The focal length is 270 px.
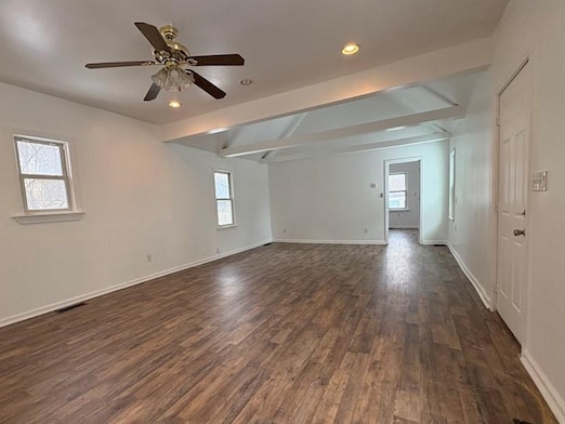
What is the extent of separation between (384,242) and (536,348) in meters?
5.38

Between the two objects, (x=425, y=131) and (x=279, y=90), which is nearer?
(x=279, y=90)

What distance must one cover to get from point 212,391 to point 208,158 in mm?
5102

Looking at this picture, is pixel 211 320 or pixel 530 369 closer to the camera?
pixel 530 369

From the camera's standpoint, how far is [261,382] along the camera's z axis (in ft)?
5.69

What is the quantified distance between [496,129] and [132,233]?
4.81 metres

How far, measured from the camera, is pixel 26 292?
288 cm

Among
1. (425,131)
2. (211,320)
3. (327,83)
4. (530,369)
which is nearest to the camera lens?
(530,369)

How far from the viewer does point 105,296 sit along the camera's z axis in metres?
3.57

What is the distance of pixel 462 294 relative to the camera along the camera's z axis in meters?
3.32

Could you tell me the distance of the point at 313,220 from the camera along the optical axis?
7833 millimetres

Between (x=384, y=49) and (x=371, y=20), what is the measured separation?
0.55m

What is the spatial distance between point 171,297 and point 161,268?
1430 mm

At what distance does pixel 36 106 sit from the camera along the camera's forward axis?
10.2 ft

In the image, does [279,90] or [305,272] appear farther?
[305,272]

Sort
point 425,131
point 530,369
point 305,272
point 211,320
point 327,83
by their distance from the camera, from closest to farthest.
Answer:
point 530,369 < point 211,320 < point 327,83 < point 305,272 < point 425,131

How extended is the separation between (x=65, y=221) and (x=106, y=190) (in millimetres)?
725

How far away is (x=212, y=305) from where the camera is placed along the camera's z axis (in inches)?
124

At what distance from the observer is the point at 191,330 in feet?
8.24

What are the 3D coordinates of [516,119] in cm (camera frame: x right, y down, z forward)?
(176, -68, 227)

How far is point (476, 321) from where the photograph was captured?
259 cm

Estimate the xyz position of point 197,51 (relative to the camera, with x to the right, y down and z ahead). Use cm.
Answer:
(-84, -153, 264)

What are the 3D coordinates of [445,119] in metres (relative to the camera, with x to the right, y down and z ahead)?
(2.56, -1.45, 4.68)
